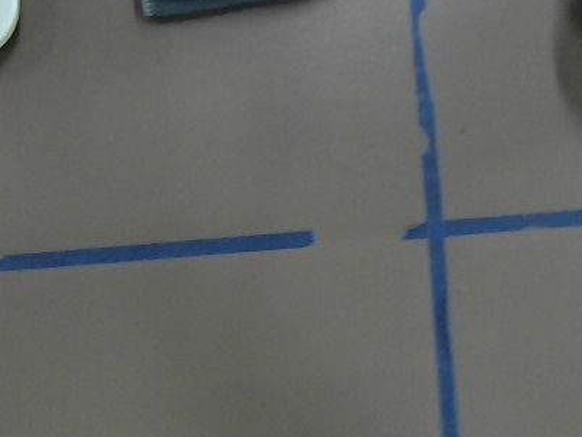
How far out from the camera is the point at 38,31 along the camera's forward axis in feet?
1.317

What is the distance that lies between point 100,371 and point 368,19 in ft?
0.864

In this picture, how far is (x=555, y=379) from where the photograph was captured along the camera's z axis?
1.298 feet

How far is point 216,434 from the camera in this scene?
396 millimetres

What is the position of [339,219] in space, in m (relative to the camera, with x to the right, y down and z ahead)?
(0.029, 0.000, 0.399)

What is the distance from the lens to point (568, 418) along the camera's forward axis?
15.56 inches

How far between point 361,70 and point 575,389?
226 millimetres

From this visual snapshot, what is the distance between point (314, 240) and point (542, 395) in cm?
15.9

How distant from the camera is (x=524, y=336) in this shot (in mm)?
396

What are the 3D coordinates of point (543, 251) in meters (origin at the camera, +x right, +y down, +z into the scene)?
(0.149, 0.019, 0.398)

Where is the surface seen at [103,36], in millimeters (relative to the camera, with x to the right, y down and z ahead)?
(-114, -111, 401)

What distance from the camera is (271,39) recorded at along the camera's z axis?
40.1 centimetres

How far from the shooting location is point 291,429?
396 millimetres

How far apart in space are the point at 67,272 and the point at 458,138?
9.68 inches

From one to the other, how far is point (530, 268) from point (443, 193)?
67 mm

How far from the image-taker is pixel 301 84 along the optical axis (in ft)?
1.314

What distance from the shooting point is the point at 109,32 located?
40.1 cm
